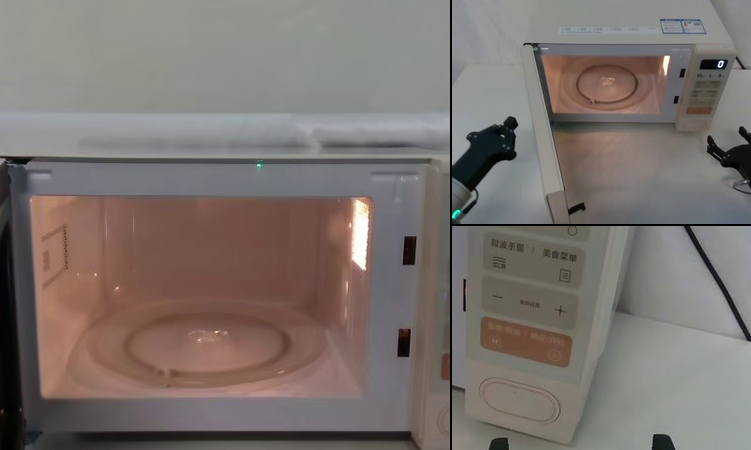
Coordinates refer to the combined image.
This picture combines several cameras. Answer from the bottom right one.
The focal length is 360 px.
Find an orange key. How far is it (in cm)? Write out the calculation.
Location: (527, 346)
Endpoints: (481, 331), (570, 352)
Apparent span = √((570 - 481)² + (352 - 331)²) = 91 px
Real span ≈ 5.9 cm
Distance from the camera = focal length × real span / apparent span = 360 × 5.9 / 91 = 23.3 cm
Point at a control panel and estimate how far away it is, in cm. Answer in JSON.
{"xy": [536, 271], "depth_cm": 20.1}
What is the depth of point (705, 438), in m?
0.299
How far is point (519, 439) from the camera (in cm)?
27.0
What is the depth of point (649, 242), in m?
0.471
